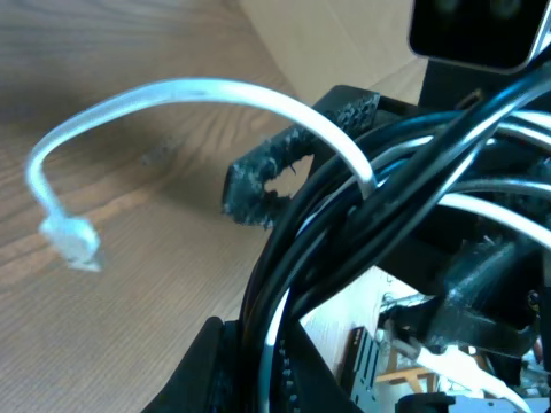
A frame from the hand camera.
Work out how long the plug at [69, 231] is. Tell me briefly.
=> Roughly 64 mm.
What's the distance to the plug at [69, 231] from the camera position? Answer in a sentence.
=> It's roughly 333 mm from the lens.
